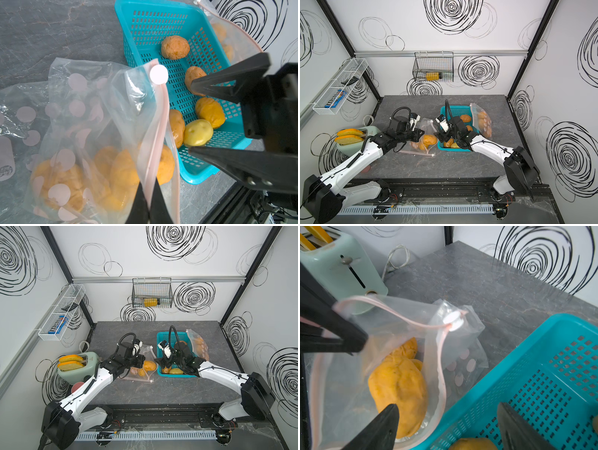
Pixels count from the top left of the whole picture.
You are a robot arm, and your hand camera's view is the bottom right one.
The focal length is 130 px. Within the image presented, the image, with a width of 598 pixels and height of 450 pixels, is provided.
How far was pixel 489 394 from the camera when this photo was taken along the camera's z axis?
0.176 metres

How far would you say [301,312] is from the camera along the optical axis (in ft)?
0.257

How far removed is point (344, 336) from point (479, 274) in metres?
0.465

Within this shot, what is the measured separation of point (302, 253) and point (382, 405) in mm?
376

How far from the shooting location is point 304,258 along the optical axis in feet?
0.875

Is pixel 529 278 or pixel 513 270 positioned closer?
pixel 529 278

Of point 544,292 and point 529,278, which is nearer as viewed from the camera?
point 544,292

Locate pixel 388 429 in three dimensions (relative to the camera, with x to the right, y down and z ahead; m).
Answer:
(-0.039, 0.055, 0.081)

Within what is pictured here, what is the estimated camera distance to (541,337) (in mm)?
194

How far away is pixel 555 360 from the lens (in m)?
0.247

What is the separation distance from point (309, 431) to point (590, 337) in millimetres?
523

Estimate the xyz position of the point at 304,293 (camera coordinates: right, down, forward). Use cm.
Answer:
(-9.5, -2.7, 8.0)

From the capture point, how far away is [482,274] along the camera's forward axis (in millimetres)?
461

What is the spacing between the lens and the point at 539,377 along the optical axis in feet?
0.849

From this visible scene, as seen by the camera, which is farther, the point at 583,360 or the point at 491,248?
the point at 491,248

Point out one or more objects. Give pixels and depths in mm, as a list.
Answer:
- potatoes [397,391]: 132 mm

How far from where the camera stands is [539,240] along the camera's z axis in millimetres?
386

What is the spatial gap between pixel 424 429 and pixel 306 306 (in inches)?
5.52
